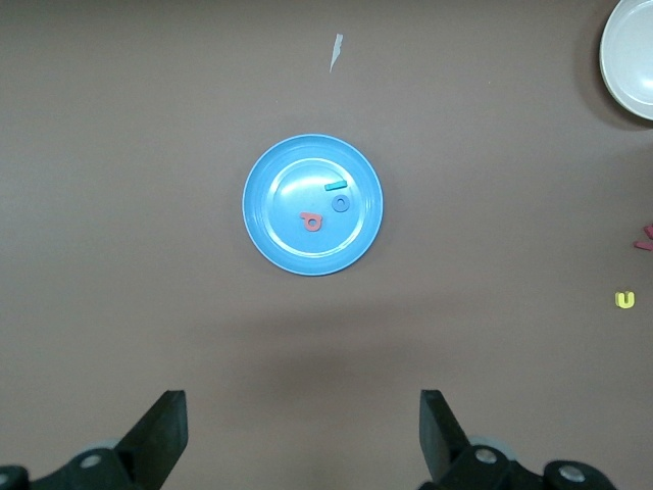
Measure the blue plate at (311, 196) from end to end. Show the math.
True size ≈ 19.9 cm
Opposite edges: (312, 134), (312, 275)
Apparent size = 275 - 134 = 141 px
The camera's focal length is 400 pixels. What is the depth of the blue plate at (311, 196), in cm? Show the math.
Depth = focal length * true size / apparent size = 400 * 19.9 / 141 = 56.5 cm
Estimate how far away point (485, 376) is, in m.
0.598
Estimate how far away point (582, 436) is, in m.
0.605
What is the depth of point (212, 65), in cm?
56.5
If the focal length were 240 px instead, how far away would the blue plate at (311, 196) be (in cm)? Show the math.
Depth = focal length * true size / apparent size = 240 * 19.9 / 141 = 33.9 cm
